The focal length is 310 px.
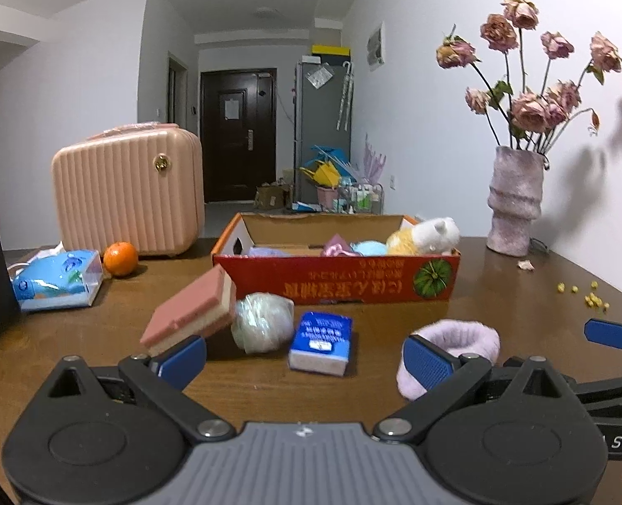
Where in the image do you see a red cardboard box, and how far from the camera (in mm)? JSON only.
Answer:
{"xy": [349, 285], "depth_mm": 392}

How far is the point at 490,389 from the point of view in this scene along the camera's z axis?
3.15 inches

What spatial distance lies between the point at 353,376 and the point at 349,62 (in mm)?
3210

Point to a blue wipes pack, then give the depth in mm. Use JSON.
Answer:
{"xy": [56, 281], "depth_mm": 331}

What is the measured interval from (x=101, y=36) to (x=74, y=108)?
0.74m

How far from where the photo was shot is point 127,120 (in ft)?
7.29

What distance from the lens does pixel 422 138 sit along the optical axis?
149.3 cm

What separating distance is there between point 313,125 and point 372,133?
0.82 meters

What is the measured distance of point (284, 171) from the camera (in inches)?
187.33

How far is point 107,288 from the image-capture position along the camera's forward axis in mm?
419

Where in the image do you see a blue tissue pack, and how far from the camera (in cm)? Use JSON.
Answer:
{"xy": [322, 343], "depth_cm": 28.0}

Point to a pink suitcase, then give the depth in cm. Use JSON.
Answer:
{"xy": [131, 198], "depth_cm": 48.3}

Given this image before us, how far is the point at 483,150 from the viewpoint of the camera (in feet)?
3.26

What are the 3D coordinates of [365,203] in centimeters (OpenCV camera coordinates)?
(36.1, -32.8, 202.4)

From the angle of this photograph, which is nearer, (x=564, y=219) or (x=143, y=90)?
(x=564, y=219)

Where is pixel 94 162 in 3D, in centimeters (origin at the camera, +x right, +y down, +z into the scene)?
(-39.0, -16.8, 44.7)

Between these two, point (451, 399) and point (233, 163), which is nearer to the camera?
point (451, 399)

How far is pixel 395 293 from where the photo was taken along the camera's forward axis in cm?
40.2

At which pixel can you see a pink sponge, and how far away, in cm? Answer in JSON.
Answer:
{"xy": [191, 312], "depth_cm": 26.3}

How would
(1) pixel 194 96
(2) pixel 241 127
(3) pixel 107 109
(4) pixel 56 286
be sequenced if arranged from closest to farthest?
1. (4) pixel 56 286
2. (3) pixel 107 109
3. (1) pixel 194 96
4. (2) pixel 241 127

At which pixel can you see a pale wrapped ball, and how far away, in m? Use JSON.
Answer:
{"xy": [262, 322], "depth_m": 0.286}

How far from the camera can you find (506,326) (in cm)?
34.6

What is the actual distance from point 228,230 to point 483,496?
1.529ft
